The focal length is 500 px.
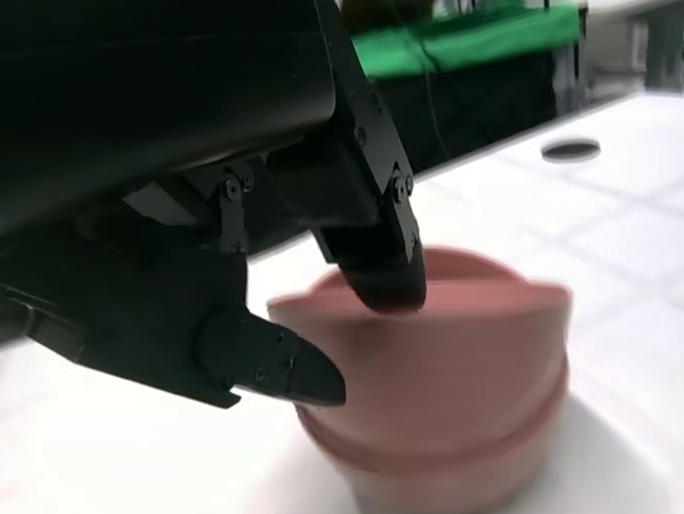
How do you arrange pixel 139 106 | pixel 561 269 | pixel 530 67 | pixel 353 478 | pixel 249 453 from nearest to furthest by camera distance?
pixel 139 106, pixel 353 478, pixel 249 453, pixel 561 269, pixel 530 67

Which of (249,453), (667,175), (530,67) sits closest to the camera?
(249,453)

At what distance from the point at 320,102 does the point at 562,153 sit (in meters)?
0.537

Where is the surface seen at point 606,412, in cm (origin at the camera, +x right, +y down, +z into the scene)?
(13.1, 7.7, 24.5)

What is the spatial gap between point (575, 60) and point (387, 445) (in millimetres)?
968

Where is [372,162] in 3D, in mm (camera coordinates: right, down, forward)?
(7, -22, 117)

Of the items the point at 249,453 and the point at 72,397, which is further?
the point at 72,397

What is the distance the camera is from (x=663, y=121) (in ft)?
1.843

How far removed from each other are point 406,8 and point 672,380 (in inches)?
36.60

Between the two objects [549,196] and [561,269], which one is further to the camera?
[549,196]

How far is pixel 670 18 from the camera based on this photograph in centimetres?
113.1

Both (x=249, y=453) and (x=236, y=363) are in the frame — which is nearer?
(x=236, y=363)

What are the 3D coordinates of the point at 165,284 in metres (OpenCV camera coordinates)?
(-0.034, 0.005, 0.096)

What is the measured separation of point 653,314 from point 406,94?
0.648m

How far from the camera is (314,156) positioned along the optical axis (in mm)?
114

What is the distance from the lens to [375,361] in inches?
6.58

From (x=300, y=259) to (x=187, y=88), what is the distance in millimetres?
423

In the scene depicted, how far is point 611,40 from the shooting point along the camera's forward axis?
1.971 meters

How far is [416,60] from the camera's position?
0.843 m

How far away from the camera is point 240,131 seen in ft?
0.252

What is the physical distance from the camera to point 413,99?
863 millimetres

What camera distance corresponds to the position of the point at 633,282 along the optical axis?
1.078 feet

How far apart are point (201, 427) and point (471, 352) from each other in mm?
211
